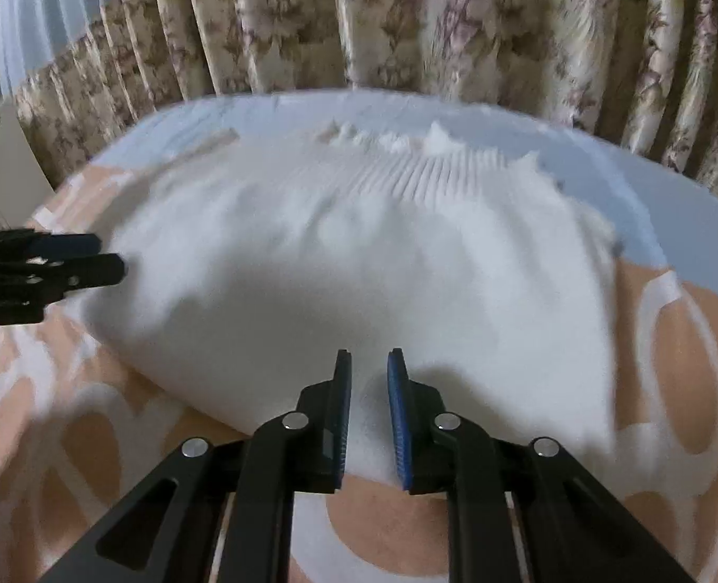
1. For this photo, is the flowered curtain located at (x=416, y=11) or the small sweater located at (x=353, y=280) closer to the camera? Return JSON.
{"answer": "small sweater"}
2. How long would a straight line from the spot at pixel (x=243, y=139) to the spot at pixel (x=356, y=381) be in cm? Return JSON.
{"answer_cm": 30.3}
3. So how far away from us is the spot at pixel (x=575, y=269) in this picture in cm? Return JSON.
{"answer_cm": 14.4}
